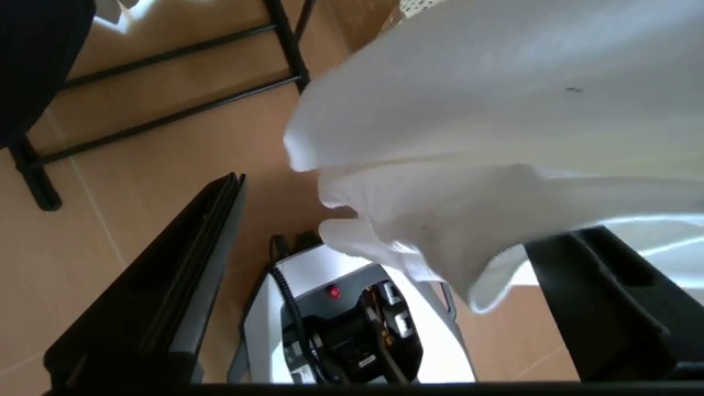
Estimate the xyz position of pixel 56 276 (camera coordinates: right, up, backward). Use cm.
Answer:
(-77.5, -21.2, -95.0)

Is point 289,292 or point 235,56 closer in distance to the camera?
point 289,292

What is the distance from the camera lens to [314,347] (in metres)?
0.874

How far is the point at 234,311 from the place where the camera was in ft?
3.541

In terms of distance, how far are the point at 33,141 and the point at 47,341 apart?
52.8 centimetres

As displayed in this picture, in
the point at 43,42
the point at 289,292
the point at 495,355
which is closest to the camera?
the point at 43,42

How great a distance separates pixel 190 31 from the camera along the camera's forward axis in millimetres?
1034

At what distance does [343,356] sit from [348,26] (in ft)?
3.267

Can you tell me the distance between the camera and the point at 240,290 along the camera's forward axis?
3.558ft

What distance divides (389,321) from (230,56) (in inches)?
34.94

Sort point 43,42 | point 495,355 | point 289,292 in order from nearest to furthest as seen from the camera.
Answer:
point 43,42, point 289,292, point 495,355

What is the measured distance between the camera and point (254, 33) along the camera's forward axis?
1083mm

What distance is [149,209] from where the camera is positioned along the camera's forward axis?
1.010 m

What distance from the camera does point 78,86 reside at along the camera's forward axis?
95.6 centimetres

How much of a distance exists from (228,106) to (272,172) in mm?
231

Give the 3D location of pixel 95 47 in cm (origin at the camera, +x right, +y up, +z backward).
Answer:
(-68.1, 40.1, -96.4)

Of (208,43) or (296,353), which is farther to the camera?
(208,43)

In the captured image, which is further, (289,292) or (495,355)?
(495,355)

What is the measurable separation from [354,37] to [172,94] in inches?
23.37

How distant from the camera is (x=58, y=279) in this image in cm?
95.1

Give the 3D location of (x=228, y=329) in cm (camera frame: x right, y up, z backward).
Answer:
(-36.0, -39.7, -107.5)

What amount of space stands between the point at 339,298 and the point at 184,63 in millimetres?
788

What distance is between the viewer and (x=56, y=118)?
94.2cm
